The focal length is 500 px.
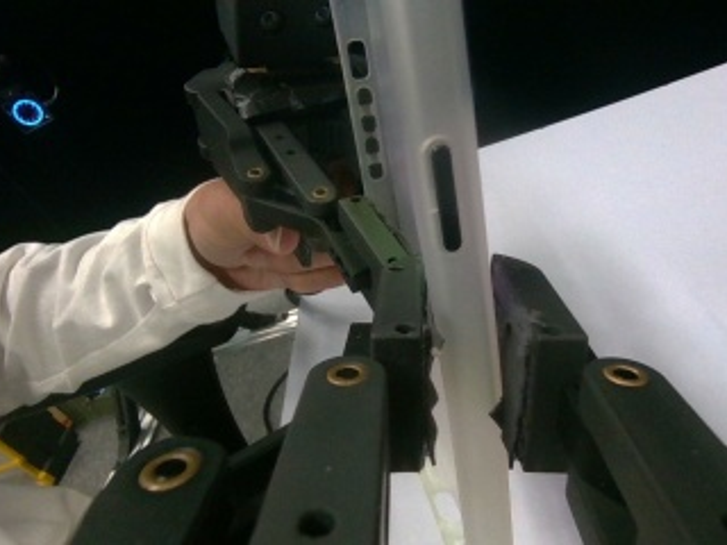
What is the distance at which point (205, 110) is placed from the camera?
17.9cm

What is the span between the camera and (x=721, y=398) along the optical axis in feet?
0.709

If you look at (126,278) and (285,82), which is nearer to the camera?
(285,82)

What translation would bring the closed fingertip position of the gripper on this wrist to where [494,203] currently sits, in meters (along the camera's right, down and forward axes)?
(0.095, -0.066, 0.309)

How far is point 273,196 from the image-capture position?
0.157 metres

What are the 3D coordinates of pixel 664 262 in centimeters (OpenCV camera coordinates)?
(18.9, -0.6, 29.3)

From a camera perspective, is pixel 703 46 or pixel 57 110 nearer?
pixel 703 46

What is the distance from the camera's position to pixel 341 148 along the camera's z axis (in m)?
0.193

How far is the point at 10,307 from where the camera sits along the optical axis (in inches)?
13.24

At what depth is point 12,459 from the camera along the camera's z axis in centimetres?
140.6

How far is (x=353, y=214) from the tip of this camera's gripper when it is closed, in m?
0.041

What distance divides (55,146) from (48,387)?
68.1 centimetres

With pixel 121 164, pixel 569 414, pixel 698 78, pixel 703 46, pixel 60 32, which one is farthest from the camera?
pixel 121 164

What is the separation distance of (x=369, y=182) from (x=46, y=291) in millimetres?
263

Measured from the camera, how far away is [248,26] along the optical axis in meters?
0.174

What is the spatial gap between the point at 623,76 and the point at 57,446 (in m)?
1.698

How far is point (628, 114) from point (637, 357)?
29.6cm

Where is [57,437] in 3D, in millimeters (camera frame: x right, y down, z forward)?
(-889, 483, 1525)

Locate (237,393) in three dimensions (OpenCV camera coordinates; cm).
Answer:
(-29.6, 28.9, 120.6)

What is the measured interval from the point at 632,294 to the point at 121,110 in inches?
33.51

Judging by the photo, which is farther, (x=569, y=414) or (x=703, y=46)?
(x=703, y=46)

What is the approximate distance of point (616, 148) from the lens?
409 mm

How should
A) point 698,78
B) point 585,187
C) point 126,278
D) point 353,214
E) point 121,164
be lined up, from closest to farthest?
point 353,214, point 126,278, point 585,187, point 698,78, point 121,164

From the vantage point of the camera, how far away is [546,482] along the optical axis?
222 millimetres

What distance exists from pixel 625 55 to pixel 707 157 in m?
0.327

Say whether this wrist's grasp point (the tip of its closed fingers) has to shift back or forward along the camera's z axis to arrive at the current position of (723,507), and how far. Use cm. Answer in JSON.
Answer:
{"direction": "back", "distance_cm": 6.9}

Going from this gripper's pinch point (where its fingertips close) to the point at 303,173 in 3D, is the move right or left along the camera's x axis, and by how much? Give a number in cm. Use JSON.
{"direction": "left", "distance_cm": 3.7}
